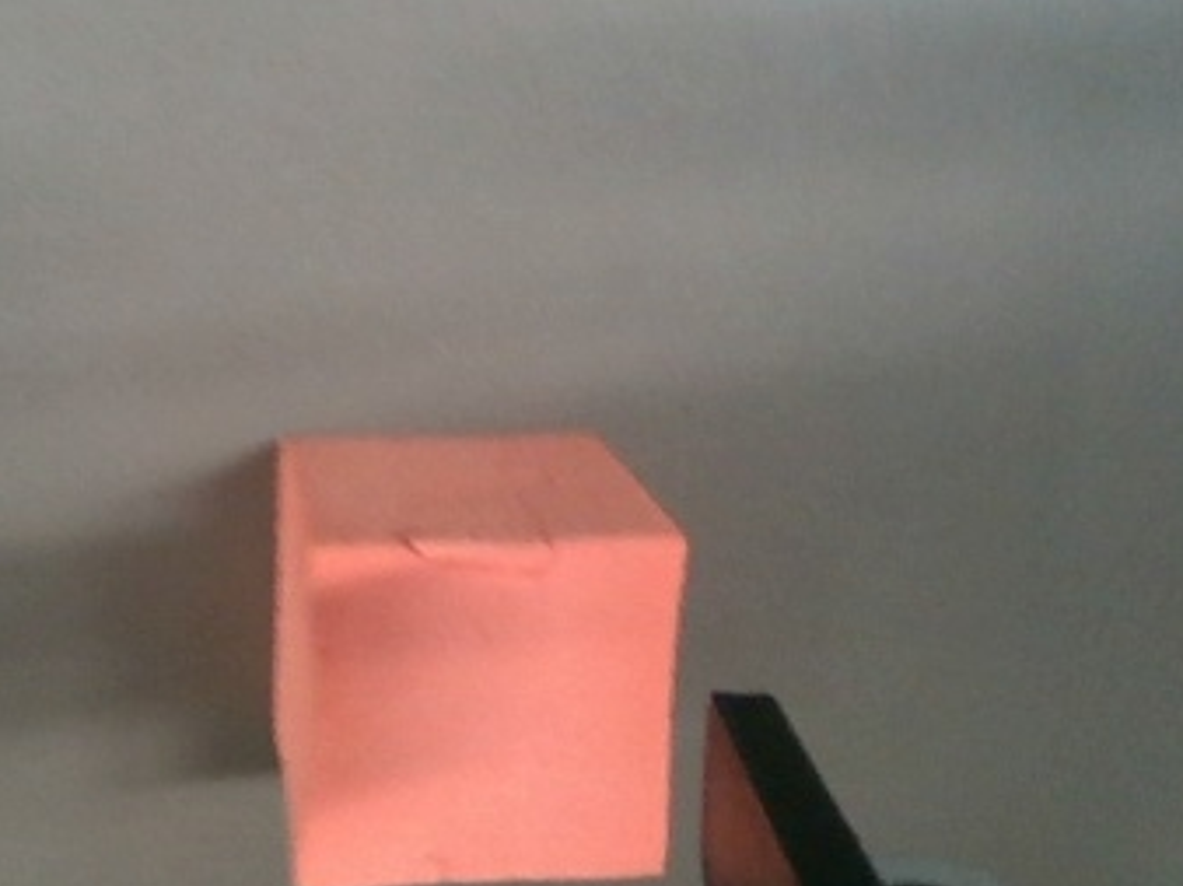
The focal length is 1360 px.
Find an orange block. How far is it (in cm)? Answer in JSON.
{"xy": [474, 656], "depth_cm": 21.1}
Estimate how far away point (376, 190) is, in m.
0.255
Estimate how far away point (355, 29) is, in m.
0.250
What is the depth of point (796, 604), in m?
0.280
